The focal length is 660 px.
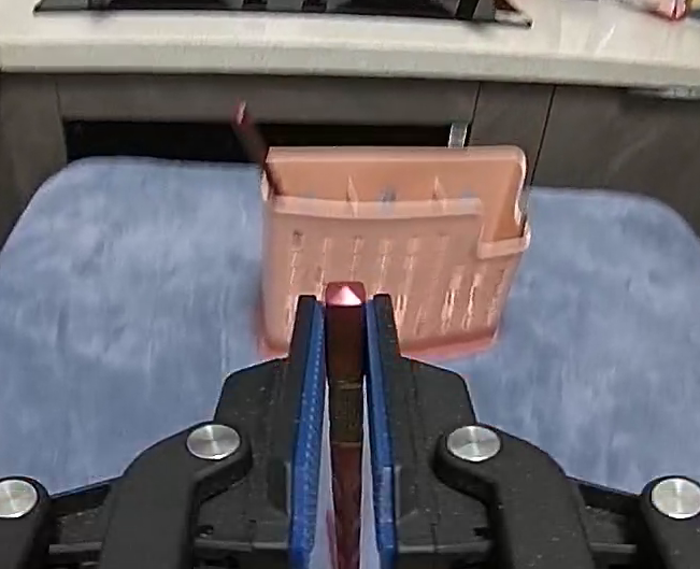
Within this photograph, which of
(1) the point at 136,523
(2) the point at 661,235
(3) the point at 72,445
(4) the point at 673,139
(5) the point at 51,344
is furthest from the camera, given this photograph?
(4) the point at 673,139

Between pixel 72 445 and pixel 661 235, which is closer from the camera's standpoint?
pixel 72 445

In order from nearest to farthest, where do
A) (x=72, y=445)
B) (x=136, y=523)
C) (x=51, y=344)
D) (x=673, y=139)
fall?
(x=136, y=523)
(x=72, y=445)
(x=51, y=344)
(x=673, y=139)

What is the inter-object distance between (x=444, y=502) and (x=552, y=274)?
1.815ft

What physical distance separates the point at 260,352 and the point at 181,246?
14.1 centimetres

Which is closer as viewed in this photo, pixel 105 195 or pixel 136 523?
pixel 136 523

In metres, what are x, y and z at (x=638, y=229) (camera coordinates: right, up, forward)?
(0.308, 0.048, 0.662)

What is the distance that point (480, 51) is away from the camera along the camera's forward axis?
0.85m

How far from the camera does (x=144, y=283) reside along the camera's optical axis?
535 millimetres

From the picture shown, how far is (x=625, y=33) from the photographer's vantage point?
97.2 centimetres

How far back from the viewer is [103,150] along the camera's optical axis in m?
0.89

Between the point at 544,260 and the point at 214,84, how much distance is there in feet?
1.63

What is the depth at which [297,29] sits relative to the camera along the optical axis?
0.85m

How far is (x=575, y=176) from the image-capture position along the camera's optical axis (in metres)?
1.03

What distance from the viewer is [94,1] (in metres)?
0.86

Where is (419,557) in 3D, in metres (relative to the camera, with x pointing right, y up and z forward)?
(0.007, -0.029, 0.066)

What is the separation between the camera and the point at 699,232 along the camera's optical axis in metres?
1.17

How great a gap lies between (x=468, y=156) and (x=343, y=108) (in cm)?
46.5

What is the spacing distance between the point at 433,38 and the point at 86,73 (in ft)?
1.59

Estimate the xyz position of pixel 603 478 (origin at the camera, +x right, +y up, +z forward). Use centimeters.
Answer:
(17.5, -14.3, 43.2)

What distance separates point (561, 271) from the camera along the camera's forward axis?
0.60 meters

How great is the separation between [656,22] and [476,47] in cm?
46.9

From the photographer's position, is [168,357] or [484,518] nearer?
[484,518]
